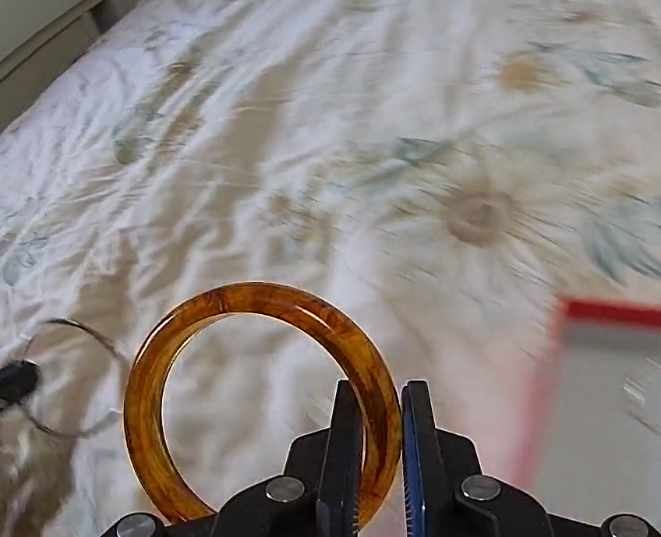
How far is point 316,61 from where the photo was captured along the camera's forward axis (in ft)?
1.68

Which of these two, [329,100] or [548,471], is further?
[329,100]

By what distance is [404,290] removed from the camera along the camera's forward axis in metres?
0.27

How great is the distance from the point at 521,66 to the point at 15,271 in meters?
0.53

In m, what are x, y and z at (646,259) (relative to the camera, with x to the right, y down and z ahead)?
(0.177, -0.005, 0.229)

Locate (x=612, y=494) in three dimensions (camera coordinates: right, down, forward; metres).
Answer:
(0.121, 0.100, 0.167)

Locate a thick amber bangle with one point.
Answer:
[148, 402]

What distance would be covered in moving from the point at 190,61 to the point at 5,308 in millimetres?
465

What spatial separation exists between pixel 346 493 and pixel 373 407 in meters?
0.04

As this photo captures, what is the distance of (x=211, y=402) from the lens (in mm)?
271

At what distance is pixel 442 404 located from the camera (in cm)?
22.6

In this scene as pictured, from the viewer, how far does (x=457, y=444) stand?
0.302 feet

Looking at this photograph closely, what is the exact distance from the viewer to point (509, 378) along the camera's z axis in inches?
8.74

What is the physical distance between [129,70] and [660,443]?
35.99 inches

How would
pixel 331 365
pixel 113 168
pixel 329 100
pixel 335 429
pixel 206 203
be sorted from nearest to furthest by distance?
pixel 335 429, pixel 331 365, pixel 206 203, pixel 329 100, pixel 113 168

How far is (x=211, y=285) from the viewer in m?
0.33

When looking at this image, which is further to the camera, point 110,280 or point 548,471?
point 110,280

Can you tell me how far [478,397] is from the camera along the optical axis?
0.22m
